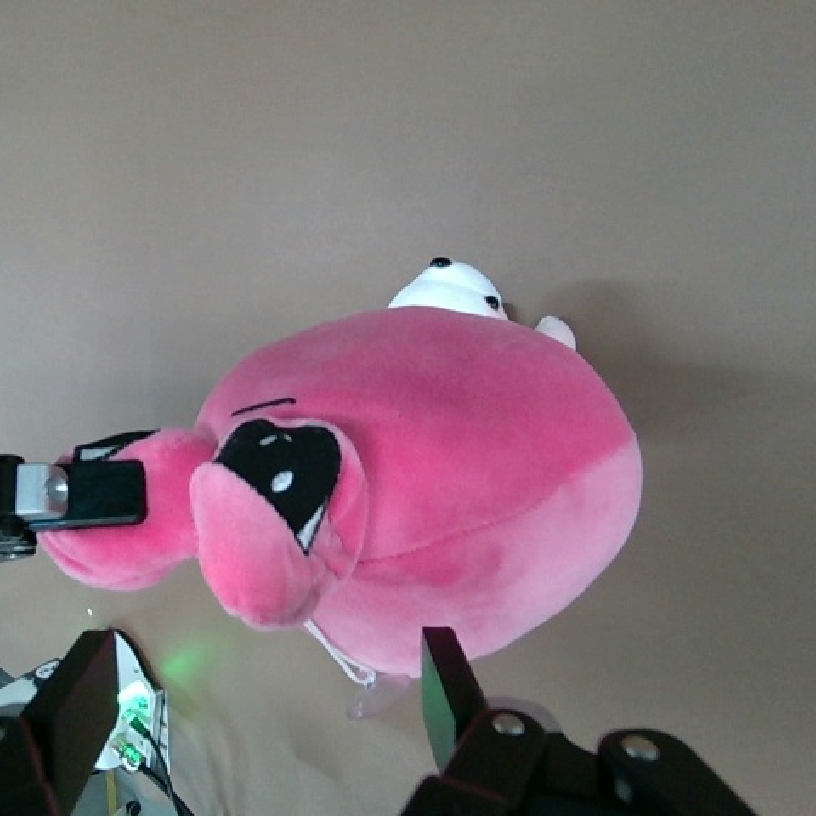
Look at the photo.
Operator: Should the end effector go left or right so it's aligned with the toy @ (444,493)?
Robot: Going by the photo, right.
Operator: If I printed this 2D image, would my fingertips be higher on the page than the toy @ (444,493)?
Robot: No.
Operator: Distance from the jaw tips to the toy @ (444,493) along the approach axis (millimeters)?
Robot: Roughly 45 mm ahead of the tips.
